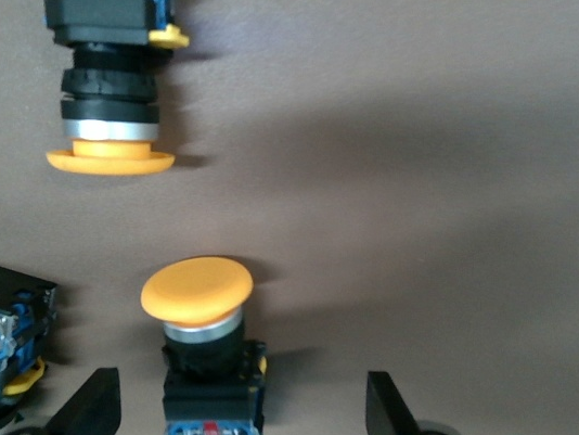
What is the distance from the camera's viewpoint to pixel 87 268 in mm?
168

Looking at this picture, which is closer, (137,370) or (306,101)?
(306,101)

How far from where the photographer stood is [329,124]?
0.492 feet

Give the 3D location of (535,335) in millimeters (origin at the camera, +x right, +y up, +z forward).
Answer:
(98, -47, 169)

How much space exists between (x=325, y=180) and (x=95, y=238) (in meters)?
0.09

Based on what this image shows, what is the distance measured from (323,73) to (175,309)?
0.307 ft

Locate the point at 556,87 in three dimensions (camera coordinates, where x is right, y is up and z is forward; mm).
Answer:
(90, 44, 144)

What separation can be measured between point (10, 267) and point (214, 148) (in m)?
0.10

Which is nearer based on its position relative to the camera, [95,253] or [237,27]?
[237,27]

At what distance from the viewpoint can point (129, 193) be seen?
0.521ft

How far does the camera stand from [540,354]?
0.17 m

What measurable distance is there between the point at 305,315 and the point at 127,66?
0.364 feet

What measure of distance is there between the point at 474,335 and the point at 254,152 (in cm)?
11.4

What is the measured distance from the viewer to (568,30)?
13.9 cm

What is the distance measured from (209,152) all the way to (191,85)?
0.02m

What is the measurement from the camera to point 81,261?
167mm

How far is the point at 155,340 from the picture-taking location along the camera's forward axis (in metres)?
0.18

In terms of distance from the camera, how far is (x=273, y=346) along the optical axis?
17.5cm

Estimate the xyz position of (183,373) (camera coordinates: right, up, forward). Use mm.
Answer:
(-38, -56, 148)

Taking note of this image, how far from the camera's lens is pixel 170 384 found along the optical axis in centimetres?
14.7
